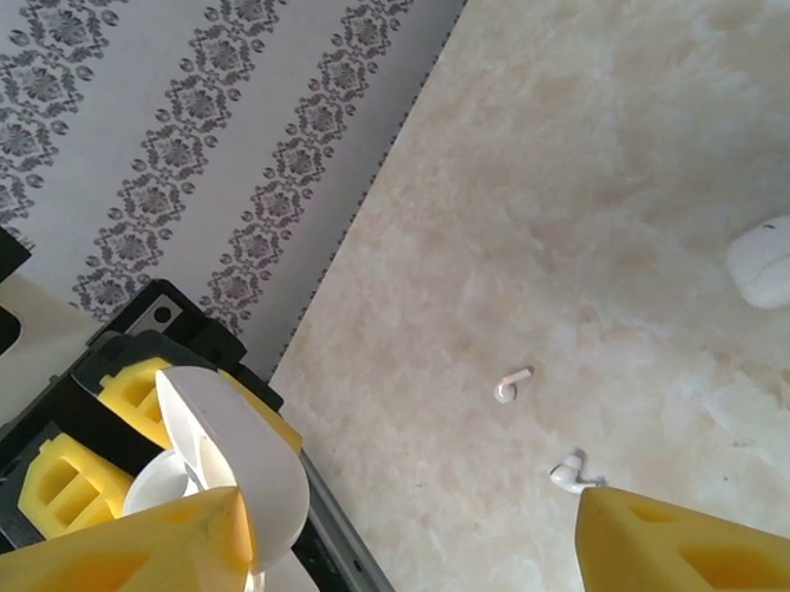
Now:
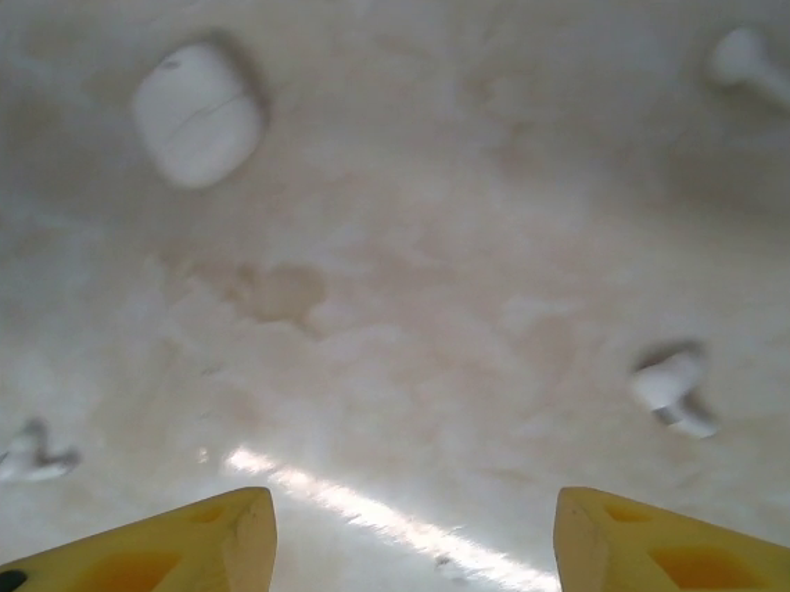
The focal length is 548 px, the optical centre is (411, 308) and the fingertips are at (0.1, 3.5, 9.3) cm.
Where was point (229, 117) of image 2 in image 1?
out of view
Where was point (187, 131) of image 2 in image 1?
[774, 267]
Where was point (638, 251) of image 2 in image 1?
out of view
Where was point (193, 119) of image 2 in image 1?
[780, 260]
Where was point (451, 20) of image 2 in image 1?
out of view
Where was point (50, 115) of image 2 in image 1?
[651, 257]
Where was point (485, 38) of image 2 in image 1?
out of view
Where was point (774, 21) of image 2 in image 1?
out of view
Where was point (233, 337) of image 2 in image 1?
[768, 422]
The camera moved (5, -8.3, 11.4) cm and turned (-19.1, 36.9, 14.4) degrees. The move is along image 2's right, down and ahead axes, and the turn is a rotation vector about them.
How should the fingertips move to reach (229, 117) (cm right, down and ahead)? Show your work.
Match in image 1: out of view, so can't triangulate
Depth: about 19.7 cm
Right of the camera = (x - centre x) * depth / focal length = (229 - 411) * 19.7 / 548 = -6.5 cm
Down from the camera = (y - centre y) * depth / focal length = (117 - 308) * 19.7 / 548 = -6.9 cm
Offset = (right, down, depth) - fingertips = (-6.5, -6.9, 19.7) - (0.1, 3.5, 9.3) = (-6.6, -10.4, 10.4) cm
Is that point where the fingertips would close? no
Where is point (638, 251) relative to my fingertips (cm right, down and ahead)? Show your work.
Match in image 1: out of view, so can't triangulate
Depth: about 19.1 cm
Right of the camera = (x - centre x) * depth / focal length = (638 - 411) * 19.1 / 548 = 7.9 cm
Down from the camera = (y - centre y) * depth / focal length = (251 - 308) * 19.1 / 548 = -2.0 cm
Offset = (right, down, depth) - fingertips = (7.9, -2.0, 19.1) - (0.1, 3.5, 9.3) = (7.8, -5.5, 9.8) cm
Is that point where the fingertips would close? no
